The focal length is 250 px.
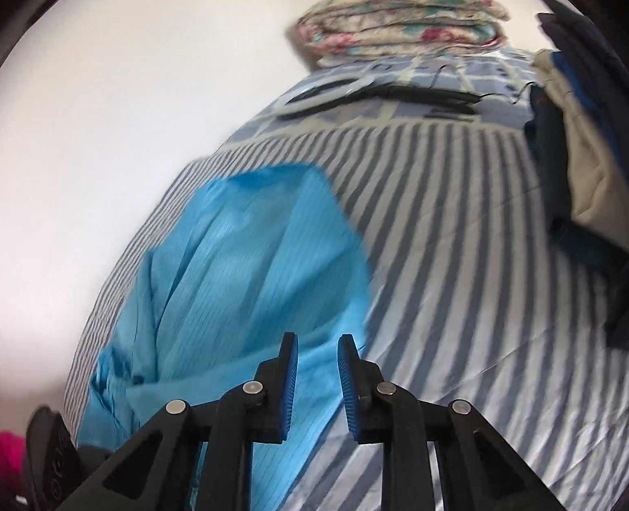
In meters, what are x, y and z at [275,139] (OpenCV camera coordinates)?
(-0.068, -0.202, 0.400)

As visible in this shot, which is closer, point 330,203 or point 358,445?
point 358,445

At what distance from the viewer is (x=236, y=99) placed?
24.73 inches

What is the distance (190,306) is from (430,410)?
0.240 m

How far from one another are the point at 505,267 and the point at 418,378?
10.2 centimetres

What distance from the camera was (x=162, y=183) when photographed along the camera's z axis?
1.661ft

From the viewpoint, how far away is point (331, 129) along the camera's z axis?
34.5cm

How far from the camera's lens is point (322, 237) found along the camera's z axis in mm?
213

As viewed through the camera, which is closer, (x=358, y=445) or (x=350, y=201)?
(x=358, y=445)

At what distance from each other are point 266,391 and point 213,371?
0.459 feet

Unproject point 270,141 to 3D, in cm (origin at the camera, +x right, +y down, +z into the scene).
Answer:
(-7.6, -20.0, 40.1)

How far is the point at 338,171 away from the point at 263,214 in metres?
0.098

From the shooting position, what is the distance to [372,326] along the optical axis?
0.533ft

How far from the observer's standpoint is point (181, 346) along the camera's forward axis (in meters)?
0.212

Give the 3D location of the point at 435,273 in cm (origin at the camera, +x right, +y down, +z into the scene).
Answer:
(8.6, 1.2, 16.2)

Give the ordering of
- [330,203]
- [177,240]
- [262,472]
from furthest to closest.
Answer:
[177,240]
[330,203]
[262,472]

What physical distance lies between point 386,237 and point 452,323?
8.6 cm

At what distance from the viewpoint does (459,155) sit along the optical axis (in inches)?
8.63

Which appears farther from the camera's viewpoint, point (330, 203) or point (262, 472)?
point (330, 203)

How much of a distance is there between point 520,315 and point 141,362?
1.138 feet

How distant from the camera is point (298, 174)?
284 mm

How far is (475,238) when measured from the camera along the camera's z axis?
0.165 meters

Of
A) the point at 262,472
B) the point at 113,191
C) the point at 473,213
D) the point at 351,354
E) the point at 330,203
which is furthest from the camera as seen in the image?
the point at 113,191
